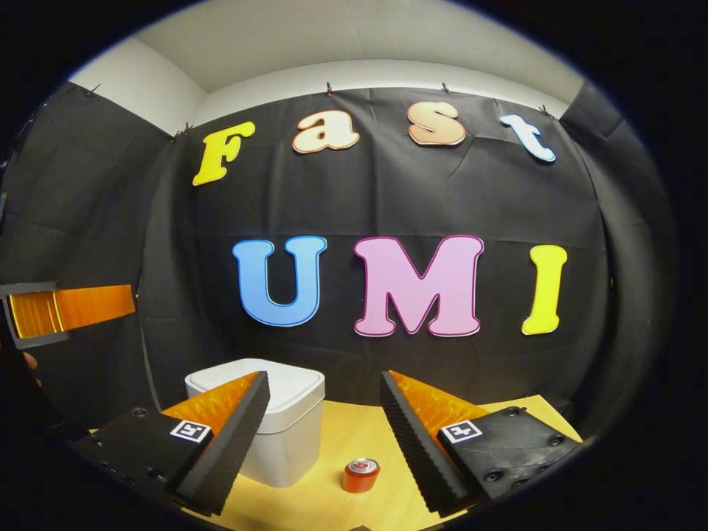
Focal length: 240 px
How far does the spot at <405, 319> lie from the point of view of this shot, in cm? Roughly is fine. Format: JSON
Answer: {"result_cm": 61}
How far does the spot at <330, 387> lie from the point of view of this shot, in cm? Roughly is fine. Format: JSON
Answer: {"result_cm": 68}
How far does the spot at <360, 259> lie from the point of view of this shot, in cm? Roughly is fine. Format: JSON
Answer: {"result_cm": 65}
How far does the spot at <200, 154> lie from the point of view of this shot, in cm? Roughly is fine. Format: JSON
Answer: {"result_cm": 78}
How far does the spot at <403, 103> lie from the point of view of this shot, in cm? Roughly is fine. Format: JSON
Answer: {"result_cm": 71}
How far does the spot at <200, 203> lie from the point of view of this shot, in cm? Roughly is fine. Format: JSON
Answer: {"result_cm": 76}
